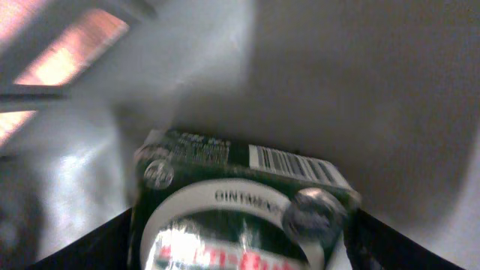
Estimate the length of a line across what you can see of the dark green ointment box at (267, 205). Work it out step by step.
Real size ≈ 6.1 cm
Edge pixels: (137, 198), (353, 211)
Size in pixels = √((353 - 137)² + (211 - 198)²) = 216 px
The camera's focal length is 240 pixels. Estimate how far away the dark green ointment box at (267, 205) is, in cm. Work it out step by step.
Depth = focal length × real size / size in pixels = 240 × 6.1 / 216 = 6.8 cm
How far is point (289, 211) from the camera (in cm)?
6.5
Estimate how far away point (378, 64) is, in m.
0.082
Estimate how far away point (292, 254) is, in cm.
6.6
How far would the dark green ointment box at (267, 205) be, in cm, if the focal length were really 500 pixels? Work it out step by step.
Depth = focal length × real size / size in pixels = 500 × 6.1 / 216 = 14.1 cm
